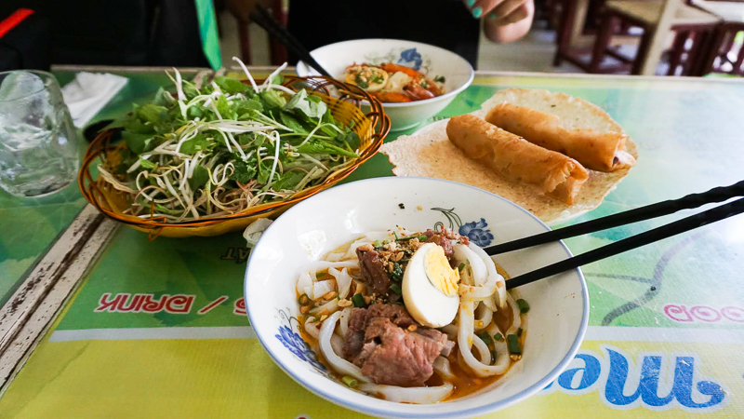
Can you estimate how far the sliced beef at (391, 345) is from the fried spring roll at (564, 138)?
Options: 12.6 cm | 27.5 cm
27.5 cm
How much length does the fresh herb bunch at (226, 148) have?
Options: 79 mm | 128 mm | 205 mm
205 mm
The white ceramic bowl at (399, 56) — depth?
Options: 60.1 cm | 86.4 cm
60.1 cm
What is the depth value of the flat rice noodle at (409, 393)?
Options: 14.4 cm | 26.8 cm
26.8 cm
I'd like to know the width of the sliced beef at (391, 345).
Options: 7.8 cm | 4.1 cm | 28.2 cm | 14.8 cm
4.1 cm
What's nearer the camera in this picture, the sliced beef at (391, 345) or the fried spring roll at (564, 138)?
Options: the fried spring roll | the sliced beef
the sliced beef
